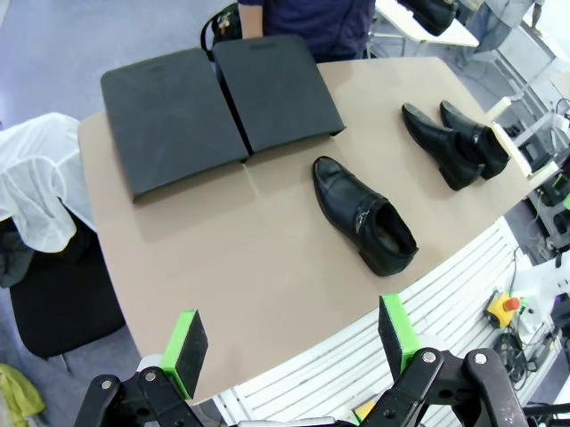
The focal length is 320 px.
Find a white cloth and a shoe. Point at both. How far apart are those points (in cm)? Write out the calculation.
White cloth: pixel (40, 159), depth ≈ 68.8 cm
Shoe: pixel (362, 213), depth ≈ 55.9 cm
Gap in the image plane ≈ 82.5 cm
Depth gap = 68.8 - 55.9 = 12.9 cm
Total distance = √(gap in the image plane² + depth gap²) = √(82.5² + 12.9²) = 83.5 cm
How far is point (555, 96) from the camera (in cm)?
240.1
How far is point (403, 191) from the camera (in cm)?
70.4
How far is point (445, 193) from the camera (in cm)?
74.1
